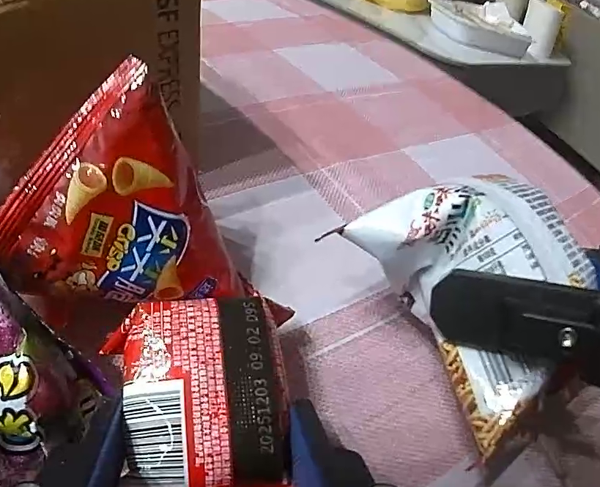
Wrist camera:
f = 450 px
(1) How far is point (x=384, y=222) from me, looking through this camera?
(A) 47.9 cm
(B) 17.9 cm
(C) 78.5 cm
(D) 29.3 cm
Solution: B
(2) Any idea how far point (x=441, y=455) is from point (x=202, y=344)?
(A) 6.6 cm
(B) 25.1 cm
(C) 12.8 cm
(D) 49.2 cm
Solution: C
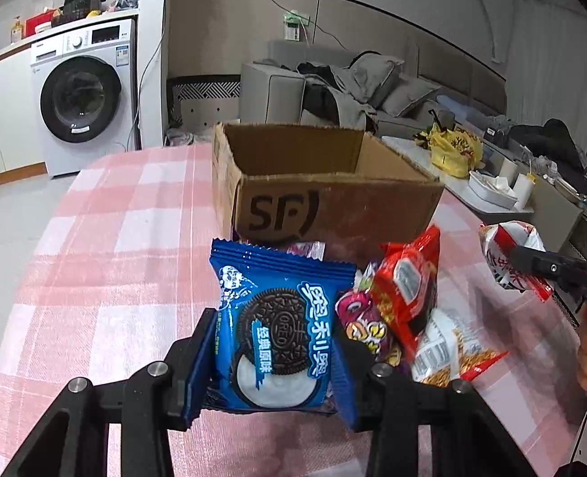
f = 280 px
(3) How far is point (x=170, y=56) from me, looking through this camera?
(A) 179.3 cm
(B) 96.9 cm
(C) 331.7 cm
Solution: A
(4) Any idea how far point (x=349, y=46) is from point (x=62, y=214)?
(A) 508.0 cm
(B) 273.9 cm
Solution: B
